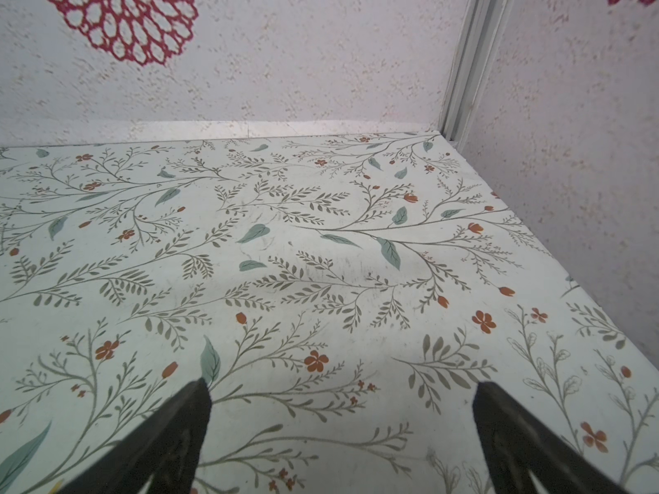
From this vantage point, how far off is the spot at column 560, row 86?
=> 27.5 cm
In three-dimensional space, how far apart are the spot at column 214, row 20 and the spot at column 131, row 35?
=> 10.8 cm
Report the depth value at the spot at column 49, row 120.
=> 41.5 cm
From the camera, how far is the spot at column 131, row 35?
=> 36.3 cm
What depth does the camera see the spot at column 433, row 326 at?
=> 20.2 cm
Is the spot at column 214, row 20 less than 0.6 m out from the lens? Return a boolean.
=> true
